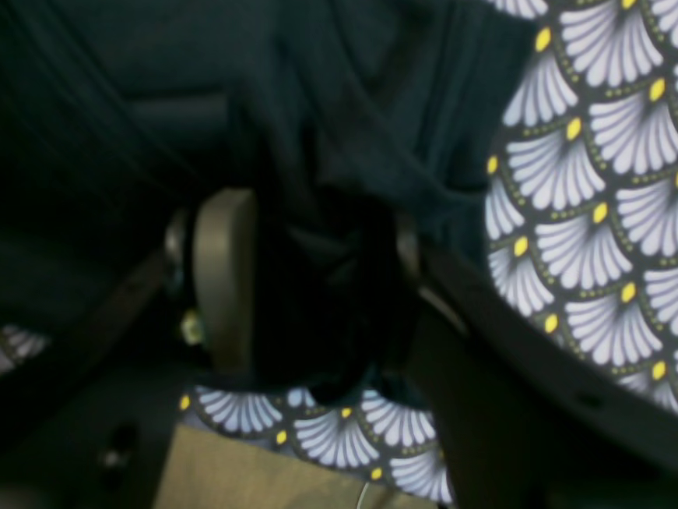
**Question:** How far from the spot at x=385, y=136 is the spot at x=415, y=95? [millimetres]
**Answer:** Approx. 14 mm

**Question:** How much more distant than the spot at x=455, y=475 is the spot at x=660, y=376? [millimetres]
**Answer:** Approx. 77 mm

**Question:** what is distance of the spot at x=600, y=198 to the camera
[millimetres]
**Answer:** Approx. 149 mm

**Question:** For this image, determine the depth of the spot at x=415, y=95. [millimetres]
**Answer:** Approx. 119 mm

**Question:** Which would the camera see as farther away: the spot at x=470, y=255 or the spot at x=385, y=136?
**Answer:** The spot at x=470, y=255

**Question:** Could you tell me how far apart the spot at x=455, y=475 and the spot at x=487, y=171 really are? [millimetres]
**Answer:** Approx. 98 mm

